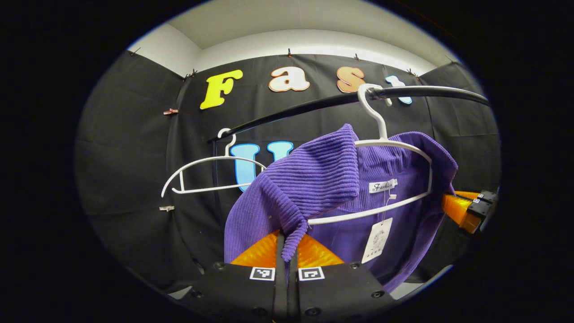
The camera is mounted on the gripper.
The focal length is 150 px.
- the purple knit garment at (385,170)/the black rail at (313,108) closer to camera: the purple knit garment
